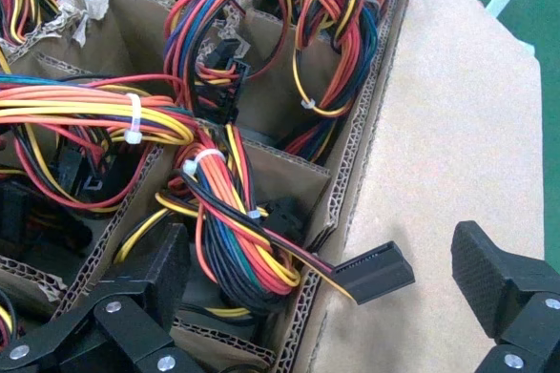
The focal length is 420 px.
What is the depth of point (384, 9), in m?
0.249
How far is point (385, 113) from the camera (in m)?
0.205
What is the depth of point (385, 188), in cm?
18.9
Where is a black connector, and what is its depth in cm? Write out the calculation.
Pixel: (375, 273)
Opposite edges: (343, 288), (405, 260)
Span in pixels = √((405 − 343)² + (288 − 260)²) = 68 px
Real span ≈ 2.3 cm
Distance = focal length × real span ÷ span in pixels = 420 × 2.3 ÷ 68 = 14.2 cm
